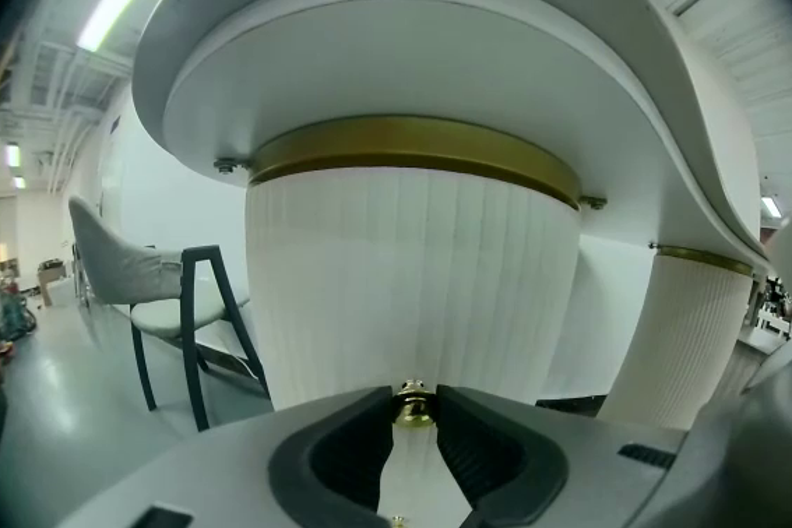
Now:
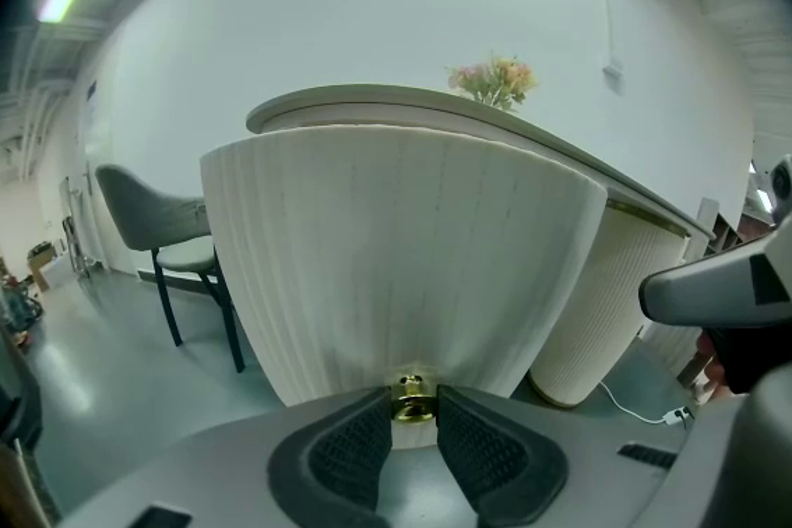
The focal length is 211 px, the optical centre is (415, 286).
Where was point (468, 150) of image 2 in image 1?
moved
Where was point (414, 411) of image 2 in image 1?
on the gripper
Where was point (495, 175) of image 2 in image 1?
moved
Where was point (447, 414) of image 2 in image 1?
on the gripper
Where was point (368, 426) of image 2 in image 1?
on the gripper
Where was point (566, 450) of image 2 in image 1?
on the gripper
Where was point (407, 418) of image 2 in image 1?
on the gripper
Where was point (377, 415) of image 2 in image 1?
on the gripper
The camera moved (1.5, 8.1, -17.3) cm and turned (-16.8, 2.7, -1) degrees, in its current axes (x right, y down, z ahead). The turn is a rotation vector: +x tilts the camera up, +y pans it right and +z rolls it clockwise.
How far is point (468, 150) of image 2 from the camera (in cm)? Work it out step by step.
Match in image 1: it moved, so can't triangulate
Depth ≈ 6.3 cm
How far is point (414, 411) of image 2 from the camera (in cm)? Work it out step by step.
Match in image 1: it moves with the camera, so can't triangulate
Depth ≈ 9.9 cm
